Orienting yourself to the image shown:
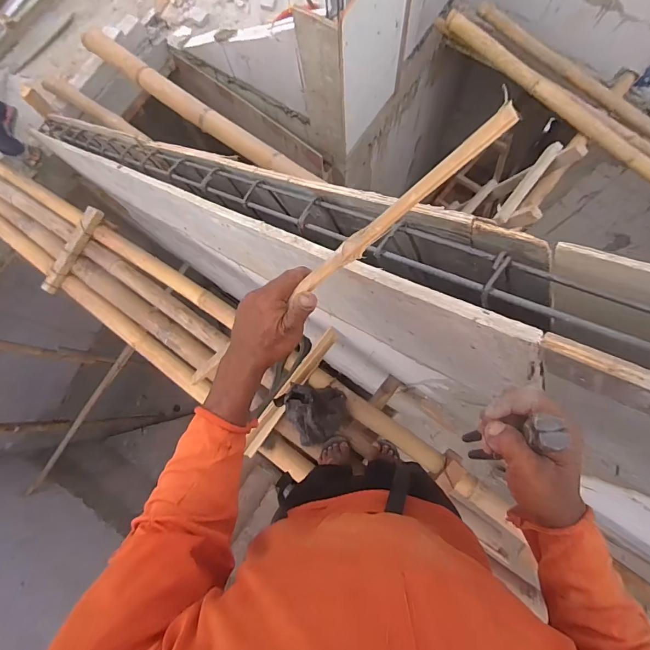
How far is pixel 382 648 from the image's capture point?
208 mm

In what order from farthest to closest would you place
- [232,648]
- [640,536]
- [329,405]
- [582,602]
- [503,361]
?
[640,536]
[329,405]
[503,361]
[582,602]
[232,648]

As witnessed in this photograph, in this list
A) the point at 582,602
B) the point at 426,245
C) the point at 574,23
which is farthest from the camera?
the point at 574,23

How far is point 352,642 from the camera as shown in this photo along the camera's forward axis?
0.212 m

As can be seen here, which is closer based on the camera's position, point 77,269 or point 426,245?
point 426,245

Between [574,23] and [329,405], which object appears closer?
[329,405]

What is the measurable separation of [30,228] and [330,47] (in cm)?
142.3

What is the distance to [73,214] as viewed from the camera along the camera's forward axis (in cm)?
167.7

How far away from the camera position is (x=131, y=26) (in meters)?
1.827

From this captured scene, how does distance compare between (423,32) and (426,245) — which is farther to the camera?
(423,32)

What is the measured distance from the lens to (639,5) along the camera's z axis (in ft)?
4.823

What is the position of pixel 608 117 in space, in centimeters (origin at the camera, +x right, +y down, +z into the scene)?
(118.5, -87.1, 162.8)

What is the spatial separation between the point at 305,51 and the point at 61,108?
46.31 inches

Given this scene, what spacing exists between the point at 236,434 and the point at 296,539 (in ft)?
0.395

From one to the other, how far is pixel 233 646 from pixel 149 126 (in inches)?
95.86

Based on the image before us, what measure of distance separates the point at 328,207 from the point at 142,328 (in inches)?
45.06

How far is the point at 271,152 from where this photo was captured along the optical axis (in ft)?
5.339

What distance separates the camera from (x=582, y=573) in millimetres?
313

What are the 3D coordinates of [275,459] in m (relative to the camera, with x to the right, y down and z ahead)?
(-0.169, 0.465, 1.343)

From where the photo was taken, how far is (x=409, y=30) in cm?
166.5

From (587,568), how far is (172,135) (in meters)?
2.522

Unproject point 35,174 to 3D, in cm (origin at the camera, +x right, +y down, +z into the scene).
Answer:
(-132.8, -69.1, 178.7)

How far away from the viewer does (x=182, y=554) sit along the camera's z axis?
1.114 ft
